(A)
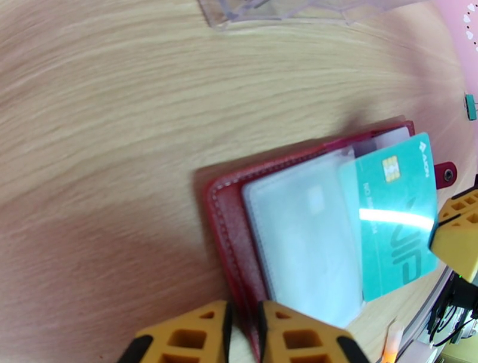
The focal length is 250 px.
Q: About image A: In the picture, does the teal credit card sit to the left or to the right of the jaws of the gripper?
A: Right.
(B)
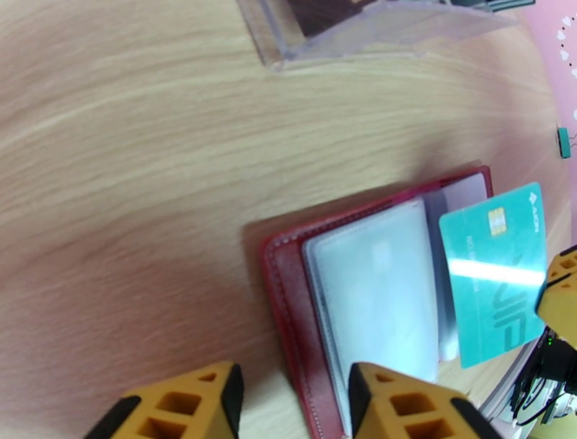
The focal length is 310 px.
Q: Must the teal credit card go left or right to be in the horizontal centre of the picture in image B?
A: Left.
